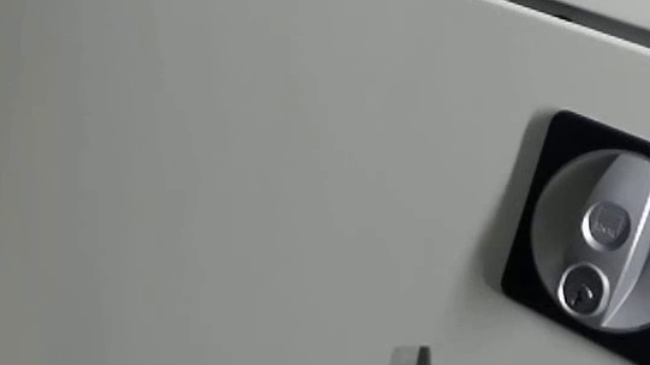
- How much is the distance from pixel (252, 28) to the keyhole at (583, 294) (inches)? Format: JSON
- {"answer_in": 9.2}
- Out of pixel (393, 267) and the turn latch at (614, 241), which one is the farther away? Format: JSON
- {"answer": "pixel (393, 267)"}
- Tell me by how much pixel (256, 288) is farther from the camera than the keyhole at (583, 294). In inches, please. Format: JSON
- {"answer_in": 6.0}
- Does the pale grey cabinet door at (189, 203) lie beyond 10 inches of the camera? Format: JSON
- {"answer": true}
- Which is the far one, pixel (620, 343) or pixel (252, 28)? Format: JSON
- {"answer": "pixel (252, 28)"}
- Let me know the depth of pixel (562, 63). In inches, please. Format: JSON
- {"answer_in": 13.2}
